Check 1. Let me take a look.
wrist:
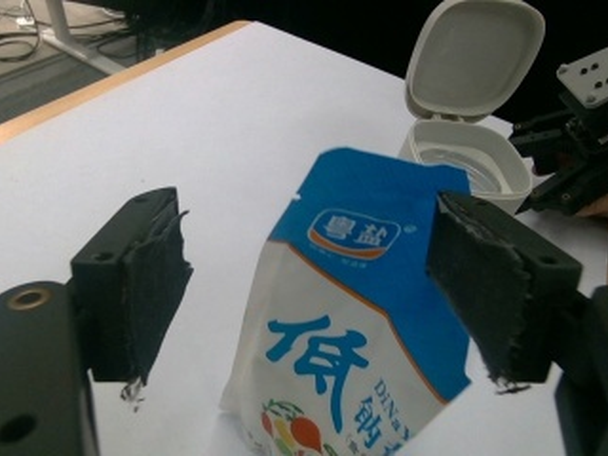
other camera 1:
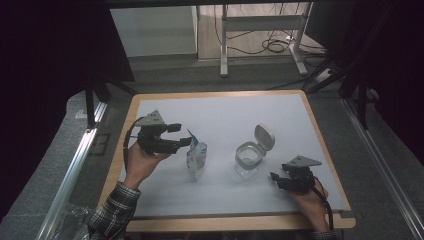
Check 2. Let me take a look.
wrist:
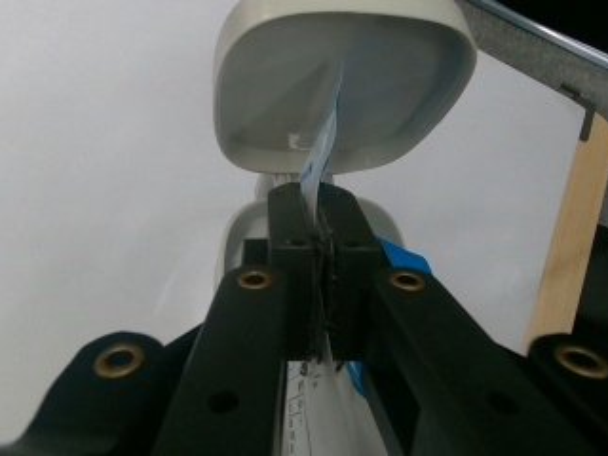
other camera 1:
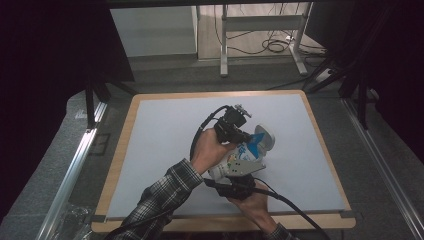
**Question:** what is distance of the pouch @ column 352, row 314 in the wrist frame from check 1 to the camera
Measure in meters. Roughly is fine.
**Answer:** 0.13

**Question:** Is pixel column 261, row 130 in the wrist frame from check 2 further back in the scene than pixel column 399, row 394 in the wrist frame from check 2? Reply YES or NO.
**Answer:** YES.

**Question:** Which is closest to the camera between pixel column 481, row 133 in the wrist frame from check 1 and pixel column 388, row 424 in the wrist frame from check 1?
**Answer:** pixel column 388, row 424 in the wrist frame from check 1

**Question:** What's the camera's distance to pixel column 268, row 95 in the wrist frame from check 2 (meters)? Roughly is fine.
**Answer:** 0.13

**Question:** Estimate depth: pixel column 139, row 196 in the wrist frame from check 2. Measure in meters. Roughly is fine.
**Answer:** 0.25

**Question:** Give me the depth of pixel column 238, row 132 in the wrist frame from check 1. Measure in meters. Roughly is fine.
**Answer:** 0.41

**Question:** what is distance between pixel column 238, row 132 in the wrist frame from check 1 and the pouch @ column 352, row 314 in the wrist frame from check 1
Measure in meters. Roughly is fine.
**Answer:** 0.32

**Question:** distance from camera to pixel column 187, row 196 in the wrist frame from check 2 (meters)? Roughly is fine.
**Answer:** 0.26

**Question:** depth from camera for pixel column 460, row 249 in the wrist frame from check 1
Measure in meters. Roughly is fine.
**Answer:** 0.09

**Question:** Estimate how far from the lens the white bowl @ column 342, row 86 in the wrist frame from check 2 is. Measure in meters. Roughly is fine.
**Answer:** 0.13

